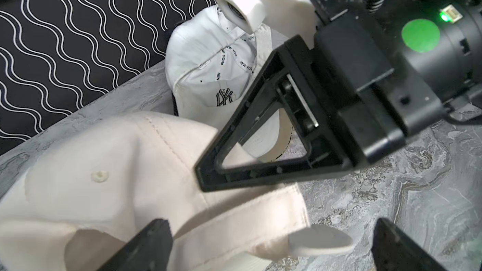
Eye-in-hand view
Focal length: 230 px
**How far do I shift left or right to line up with the cream cap at <89, 179>? (in cm) Roughly is fine. Digits only. Use signs: + is right.**
-10

**Checking: how far is the cream cap at <89, 179> from my camera right now? (in cm) Roughly is fine. Digits only.**
13

